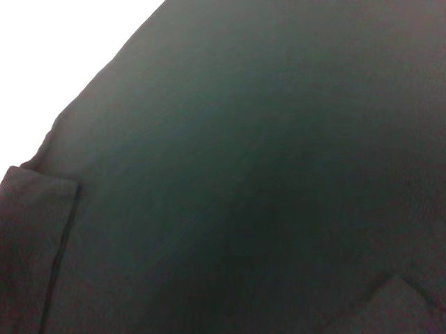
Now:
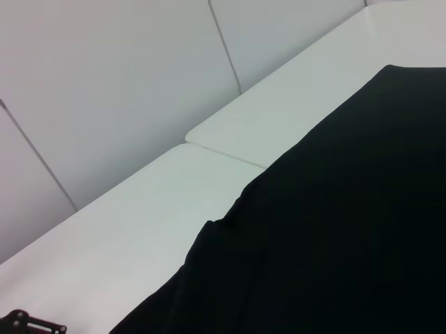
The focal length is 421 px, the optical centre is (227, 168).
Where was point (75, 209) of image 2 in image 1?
out of view
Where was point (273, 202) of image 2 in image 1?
[87, 132]
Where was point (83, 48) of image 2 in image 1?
out of view
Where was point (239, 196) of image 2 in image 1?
[50, 130]
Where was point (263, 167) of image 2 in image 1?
[74, 91]
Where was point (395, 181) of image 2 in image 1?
[206, 94]
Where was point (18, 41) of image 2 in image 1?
out of view
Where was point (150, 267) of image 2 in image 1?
out of view
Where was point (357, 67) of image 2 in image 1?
out of view
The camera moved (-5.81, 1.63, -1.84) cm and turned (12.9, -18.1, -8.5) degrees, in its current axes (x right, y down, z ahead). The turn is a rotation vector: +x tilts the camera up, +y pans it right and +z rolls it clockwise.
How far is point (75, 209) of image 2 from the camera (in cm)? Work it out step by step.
In image 1: out of view, so can't triangulate
Depth ≈ 74.4 cm
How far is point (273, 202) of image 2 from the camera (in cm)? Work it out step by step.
In image 1: (87, 132)
Lens distortion: small
Corrected for the turn = (87, 132) rotated by (-12.9, 18.1, 8.5) degrees = (224, 217)
Parallax in x = 224 − 273 = -49 px
Pixels from centre = 224 − 227 = -3 px
Depth = (focal length × move right − pixels from centre × move ahead) / parallax = (421 × (-5.81) − (-3) × (-1.84)) / (-49) = (-2446.01 − 5.52) / (-49) = -2451.53 / (-49) = 50.0 cm
